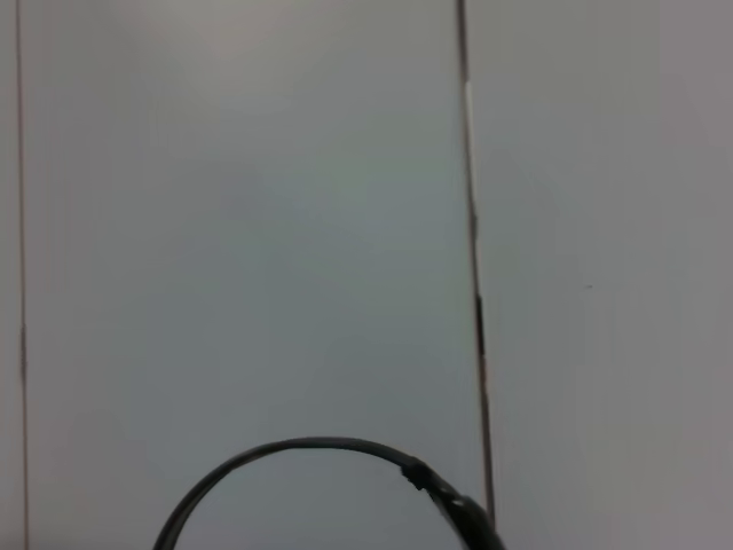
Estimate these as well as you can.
**Quick one: depth of the spot at pixel (370, 188)? Give it in cm. Tell me briefly.**
51.9 cm.

**Which of the two, the spot at pixel (67, 241) or the spot at pixel (621, 441), is further from the camera? Tell me briefly.**
I'd go with the spot at pixel (67, 241).

**I want to know how far the handle located at (324, 442) is from the camera. Give it in cm. Tell me briefly.**
That's 51.7 cm.

**The spot at pixel (565, 164) vs the spot at pixel (141, 64), which is nearer the lens? Tell me briefly.**
Going with the spot at pixel (565, 164).

**Checking: how far is the spot at pixel (402, 489) from my camera right now? Give it in cm. Tell me briefly.**
Around 50.0 cm.

**What distance separates the spot at pixel (370, 188) from the handle located at (324, 442)? Give it in cm. Tell me briefly.**
19.3 cm or so.

**distance from camera to the spot at pixel (581, 56)? Give it in cm. Tell me briefly.**
Looks like 48.1 cm.

